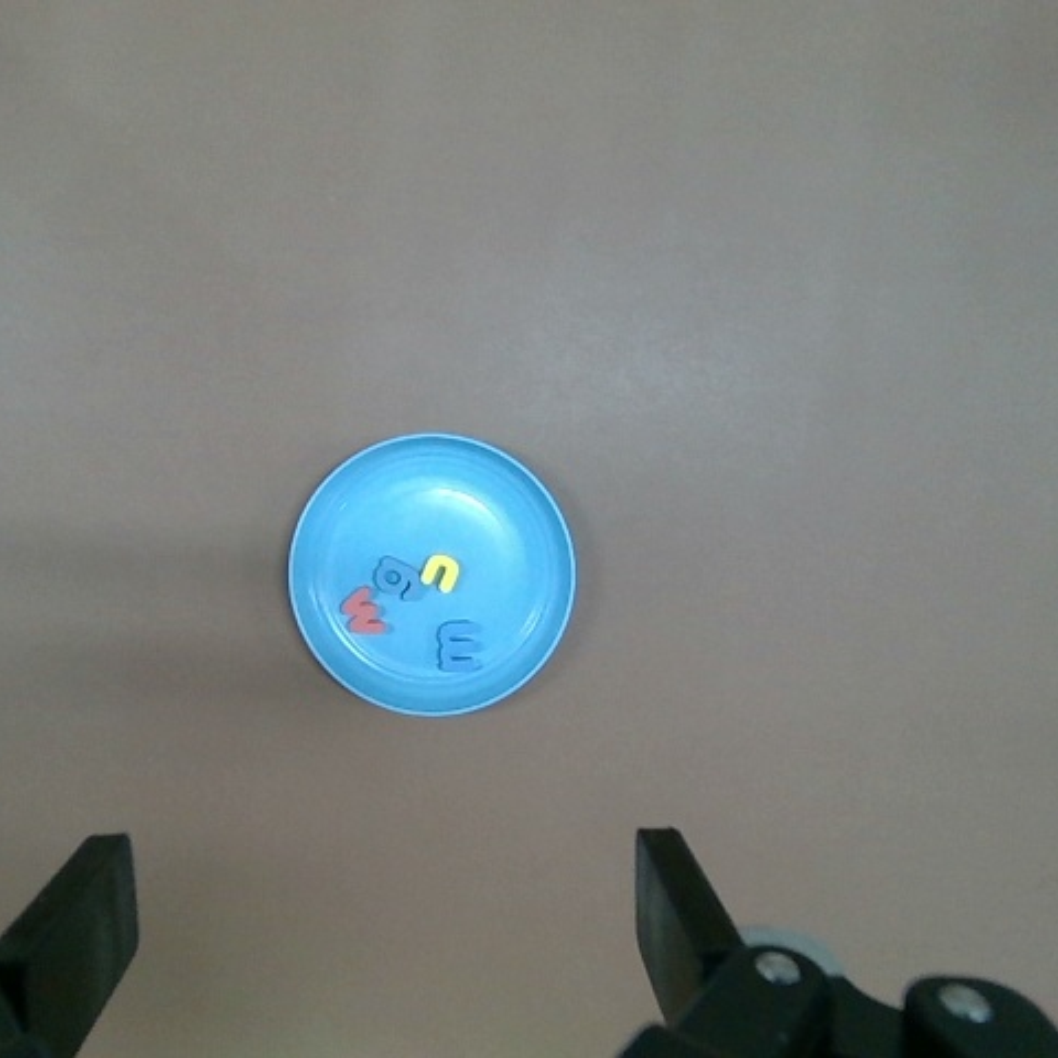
Query: How far does the camera sit from the blue plate at column 430, row 574? [cm] Format: JSON
Result: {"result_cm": 60.7}
Query: Is the breadth of the blue plate at column 430, row 574 smaller than 10 cm? Format: JSON
Result: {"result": false}
